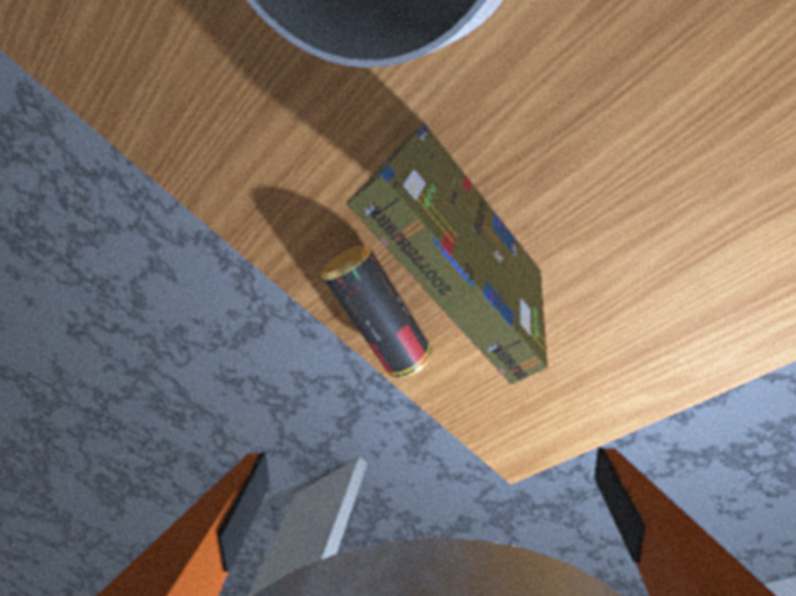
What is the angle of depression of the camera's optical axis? 53°
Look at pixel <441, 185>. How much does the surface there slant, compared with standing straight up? 0°
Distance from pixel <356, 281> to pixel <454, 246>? 147 millimeters
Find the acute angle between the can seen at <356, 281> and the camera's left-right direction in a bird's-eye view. 60°
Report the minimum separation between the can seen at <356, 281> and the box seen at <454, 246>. 80 millimeters
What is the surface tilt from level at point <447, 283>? 0°
